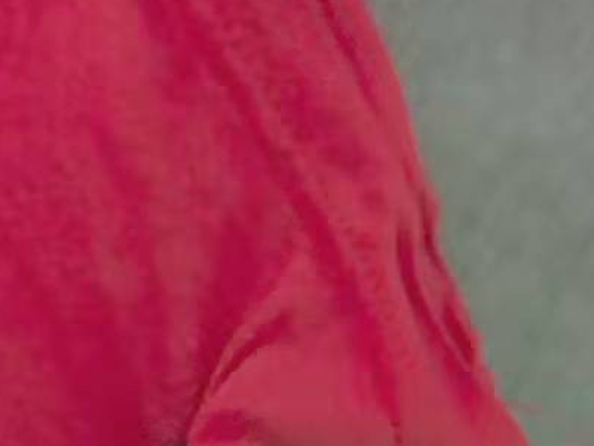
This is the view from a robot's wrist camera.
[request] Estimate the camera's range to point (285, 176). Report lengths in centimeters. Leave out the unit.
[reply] 12.5
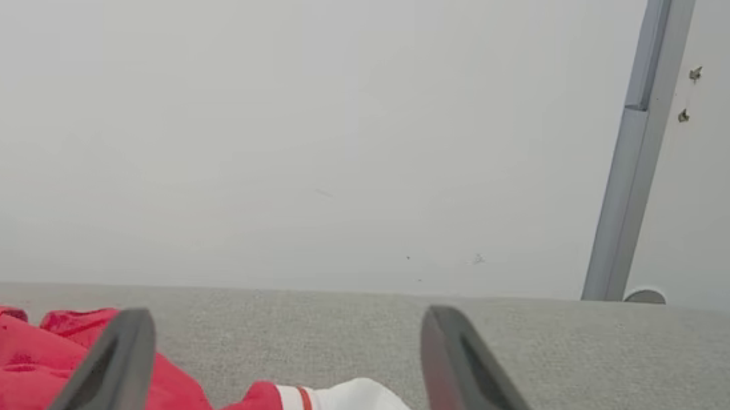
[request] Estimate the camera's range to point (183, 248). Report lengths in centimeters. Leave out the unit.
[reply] 61.5
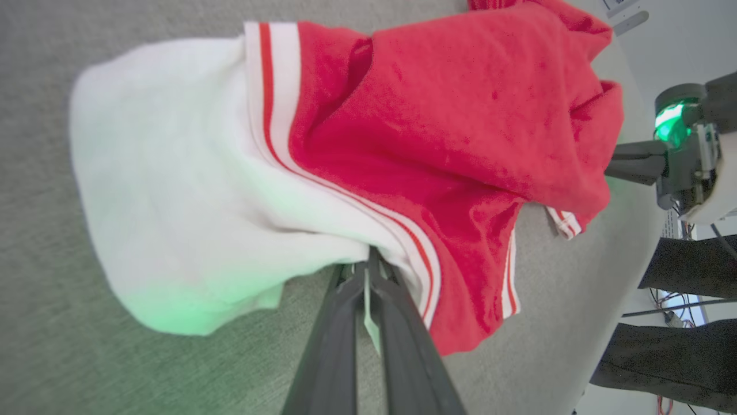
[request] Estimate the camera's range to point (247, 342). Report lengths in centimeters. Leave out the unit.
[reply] 11.5
